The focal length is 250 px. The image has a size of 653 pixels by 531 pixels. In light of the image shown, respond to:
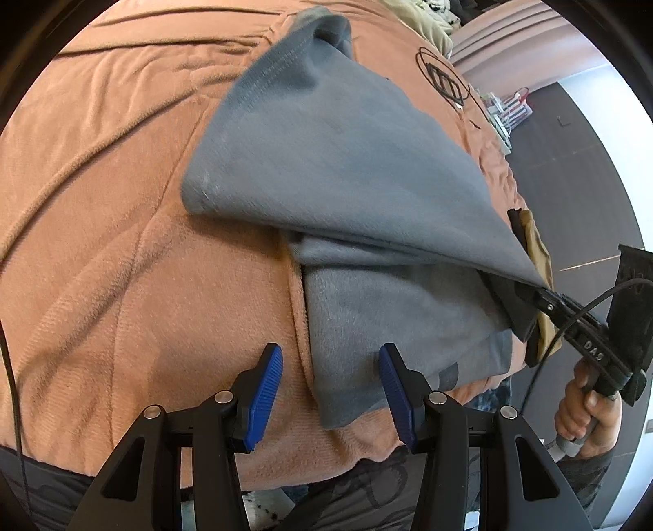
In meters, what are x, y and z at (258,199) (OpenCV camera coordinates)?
(-0.029, -0.035, 0.099)

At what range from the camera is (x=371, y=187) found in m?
0.13

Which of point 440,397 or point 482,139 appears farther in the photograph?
point 482,139

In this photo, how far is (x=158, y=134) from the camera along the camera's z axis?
100 millimetres

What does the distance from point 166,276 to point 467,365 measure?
0.23 meters

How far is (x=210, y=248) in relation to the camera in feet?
0.36

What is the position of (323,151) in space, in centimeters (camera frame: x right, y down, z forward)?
(-0.2, -7.3, 12.7)

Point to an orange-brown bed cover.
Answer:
[102, 228]

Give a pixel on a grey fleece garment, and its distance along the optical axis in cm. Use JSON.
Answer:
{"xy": [367, 191], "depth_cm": 12.9}

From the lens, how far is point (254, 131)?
111 mm

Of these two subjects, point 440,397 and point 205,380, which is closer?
point 440,397

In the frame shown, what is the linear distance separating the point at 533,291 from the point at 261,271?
208mm

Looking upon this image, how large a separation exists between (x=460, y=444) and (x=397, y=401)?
1.31 inches

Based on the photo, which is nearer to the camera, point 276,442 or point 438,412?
point 438,412

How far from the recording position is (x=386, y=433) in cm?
14.6

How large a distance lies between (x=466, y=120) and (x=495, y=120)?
41.52 inches

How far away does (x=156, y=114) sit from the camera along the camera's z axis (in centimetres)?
9.9

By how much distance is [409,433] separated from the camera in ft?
0.21

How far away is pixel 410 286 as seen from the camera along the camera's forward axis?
0.15 metres
